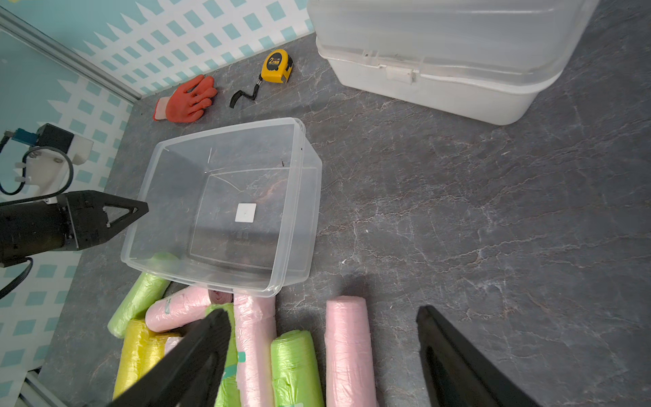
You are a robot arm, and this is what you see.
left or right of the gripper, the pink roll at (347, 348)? I'd say right.
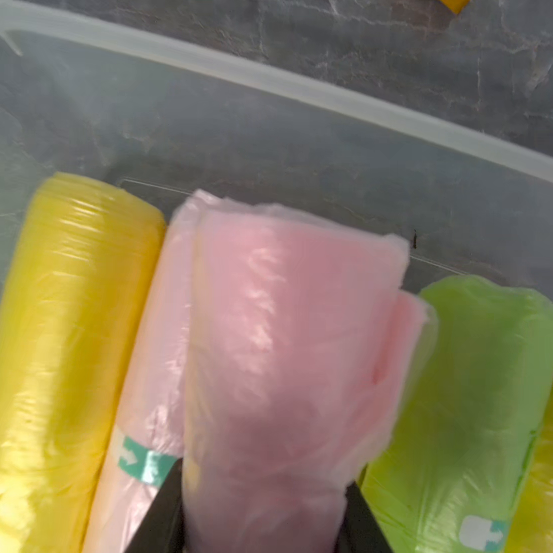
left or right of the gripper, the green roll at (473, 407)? I'd say right.
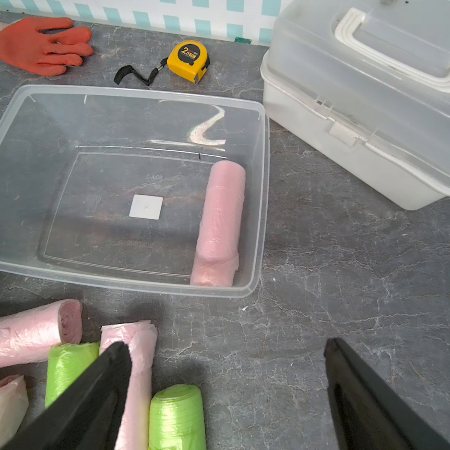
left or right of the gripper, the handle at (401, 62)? I'd say right.
